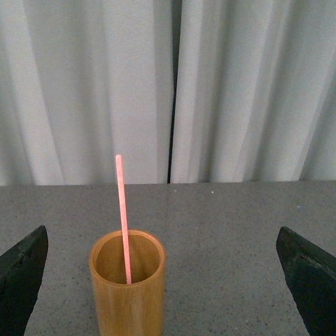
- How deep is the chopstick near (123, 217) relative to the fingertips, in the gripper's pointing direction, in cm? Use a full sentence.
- The along-axis distance from the fingertips to the chopstick near (123, 217) works out to 16.9 centimeters.
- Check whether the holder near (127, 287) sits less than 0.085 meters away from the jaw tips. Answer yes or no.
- no
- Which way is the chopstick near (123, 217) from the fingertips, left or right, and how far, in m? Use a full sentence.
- The arm's lateral step to align the jaws with the chopstick near (123, 217) is 0.020 meters left.
